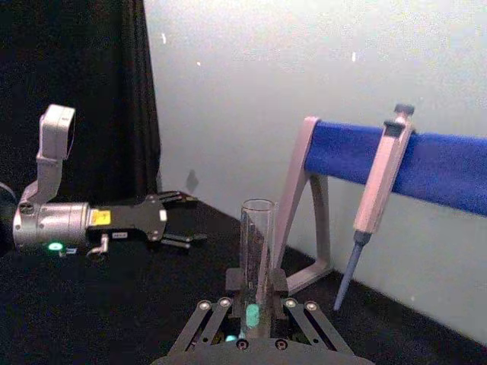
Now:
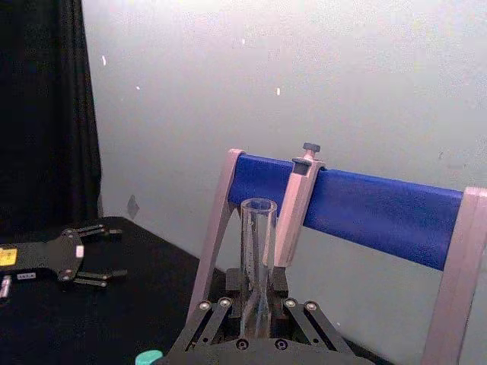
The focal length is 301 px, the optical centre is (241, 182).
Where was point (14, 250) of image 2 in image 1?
[108, 212]
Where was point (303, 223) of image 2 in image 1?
[392, 189]
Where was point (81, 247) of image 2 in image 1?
[164, 211]
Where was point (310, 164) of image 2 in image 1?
[403, 127]
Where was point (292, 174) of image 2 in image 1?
[383, 138]
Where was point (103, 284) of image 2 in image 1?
[187, 245]
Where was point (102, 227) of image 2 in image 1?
[179, 195]
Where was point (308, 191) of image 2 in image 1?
[400, 155]
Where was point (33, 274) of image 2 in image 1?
[125, 234]
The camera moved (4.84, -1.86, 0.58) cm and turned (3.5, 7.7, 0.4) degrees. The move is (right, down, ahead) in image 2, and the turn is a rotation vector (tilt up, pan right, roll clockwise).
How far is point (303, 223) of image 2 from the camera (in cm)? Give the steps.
Same point in image 1: (392, 189)
Lens distortion: small
With the camera's turn undone = (392, 189) rotated by (-3.5, -7.7, -0.4) degrees = (345, 206)
Parallax in x = 345 − 303 = 42 px
Pixels from centre = 345 − 241 = 104 px
Depth = (focal length × move right − pixels from centre × move ahead) / parallax = (301 × 4.84 − 104 × 0.58) / 42 = (1456.84 − 60.32) / 42 = 1396.52 / 42 = 33.3 cm
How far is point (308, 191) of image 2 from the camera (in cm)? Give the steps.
Same point in image 1: (400, 155)
Lens distortion: small
With the camera's turn undone = (400, 155) rotated by (-3.5, -7.7, -0.4) degrees = (351, 174)
Parallax in x = 351 − 308 = 43 px
Pixels from centre = 351 − 241 = 110 px
Depth = (focal length × move right − pixels from centre × move ahead) / parallax = (301 × 4.84 − 110 × 0.58) / 43 = (1456.84 − 63.8) / 43 = 1393.04 / 43 = 32.4 cm
